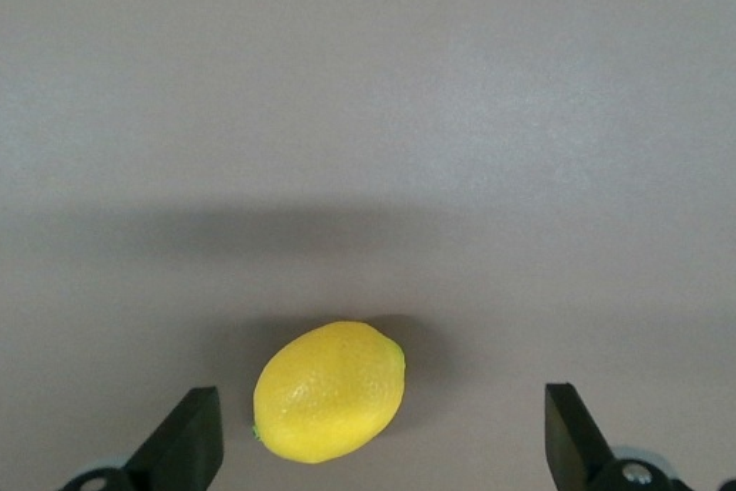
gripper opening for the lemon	82 mm
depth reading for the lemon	266 mm
